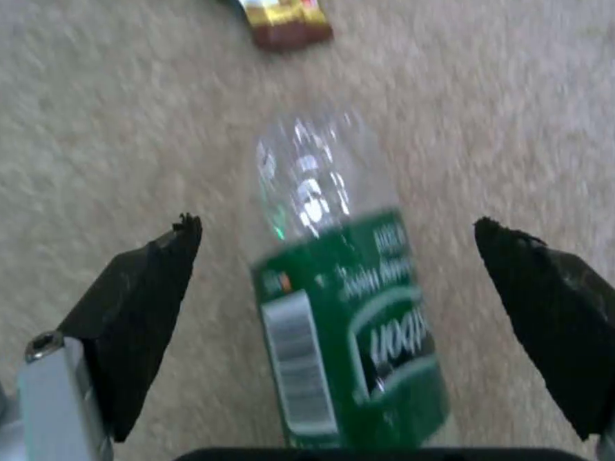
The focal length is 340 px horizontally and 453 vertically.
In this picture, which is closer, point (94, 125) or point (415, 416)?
point (415, 416)

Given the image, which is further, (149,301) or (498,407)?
(498,407)

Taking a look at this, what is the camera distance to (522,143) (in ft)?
0.62

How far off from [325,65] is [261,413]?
138 mm

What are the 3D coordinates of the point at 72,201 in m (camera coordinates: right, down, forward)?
(-0.108, -0.010, 0.155)

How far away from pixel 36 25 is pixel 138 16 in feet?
0.16

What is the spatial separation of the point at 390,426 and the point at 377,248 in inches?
1.55

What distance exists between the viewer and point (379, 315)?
10.1 centimetres

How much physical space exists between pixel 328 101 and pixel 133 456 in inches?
6.01

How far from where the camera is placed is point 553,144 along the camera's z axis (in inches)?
7.54

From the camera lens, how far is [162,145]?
16.6cm

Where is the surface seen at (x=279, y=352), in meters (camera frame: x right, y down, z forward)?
(-0.008, 0.028, 0.103)

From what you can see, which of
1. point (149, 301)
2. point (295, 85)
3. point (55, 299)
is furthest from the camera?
point (295, 85)

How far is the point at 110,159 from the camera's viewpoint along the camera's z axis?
0.16m

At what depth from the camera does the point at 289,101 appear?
17.9cm

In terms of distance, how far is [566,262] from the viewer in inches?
3.46

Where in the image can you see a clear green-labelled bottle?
[346, 312]

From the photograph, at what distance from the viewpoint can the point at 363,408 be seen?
0.315 feet
